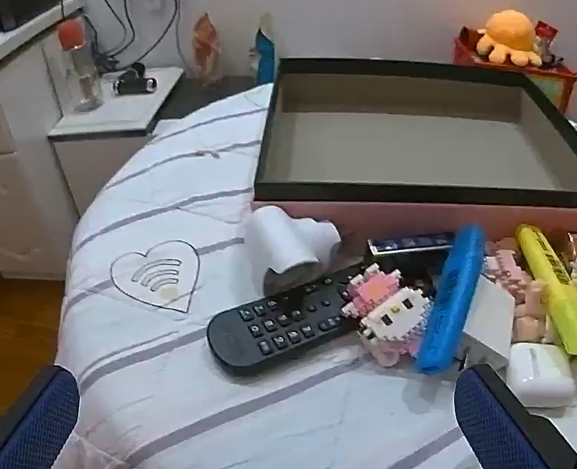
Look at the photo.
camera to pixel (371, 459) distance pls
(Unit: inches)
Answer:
8.2 in
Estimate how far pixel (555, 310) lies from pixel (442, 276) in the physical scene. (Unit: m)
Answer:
0.074 m
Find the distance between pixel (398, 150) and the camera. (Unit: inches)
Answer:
16.4 in
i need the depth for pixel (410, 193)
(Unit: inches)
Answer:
11.3 in
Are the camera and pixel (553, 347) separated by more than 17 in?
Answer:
no
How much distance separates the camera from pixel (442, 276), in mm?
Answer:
265 mm
